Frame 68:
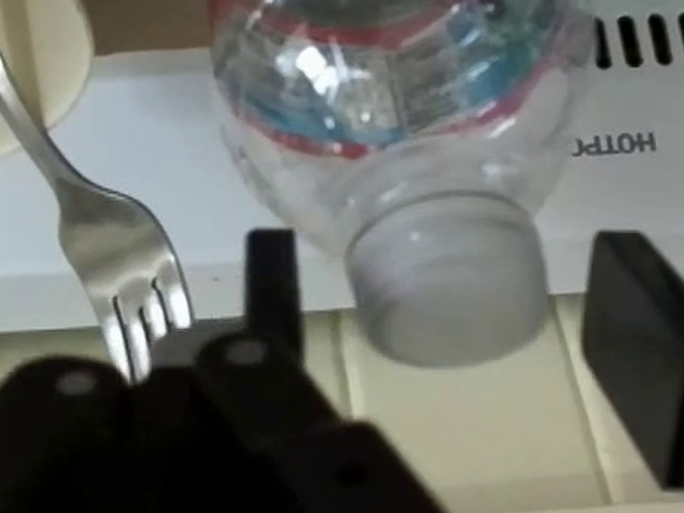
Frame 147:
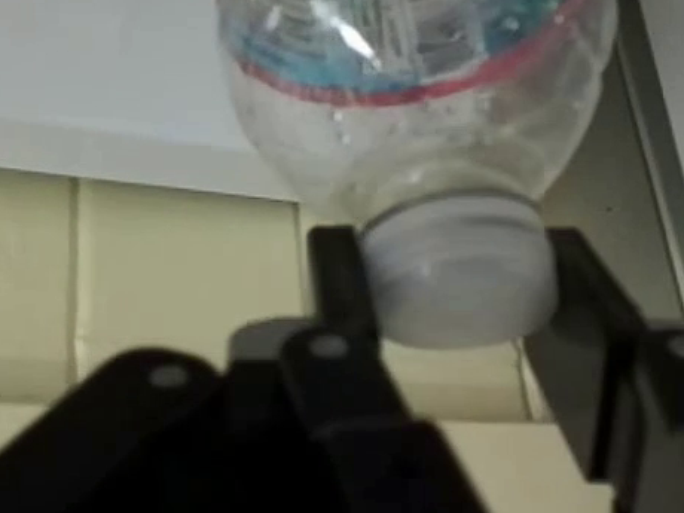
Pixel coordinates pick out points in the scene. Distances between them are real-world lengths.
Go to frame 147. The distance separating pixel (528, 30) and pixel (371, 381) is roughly 7 centimeters.
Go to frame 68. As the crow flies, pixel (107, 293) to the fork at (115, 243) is 1 centimeter.
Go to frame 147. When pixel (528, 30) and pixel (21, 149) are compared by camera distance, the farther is pixel (21, 149).
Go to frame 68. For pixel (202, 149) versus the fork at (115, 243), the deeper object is pixel (202, 149).
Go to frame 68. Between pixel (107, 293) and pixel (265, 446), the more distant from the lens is pixel (107, 293).
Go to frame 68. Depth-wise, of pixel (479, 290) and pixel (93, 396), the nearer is pixel (93, 396).
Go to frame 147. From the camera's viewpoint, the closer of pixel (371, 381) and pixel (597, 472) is pixel (371, 381).
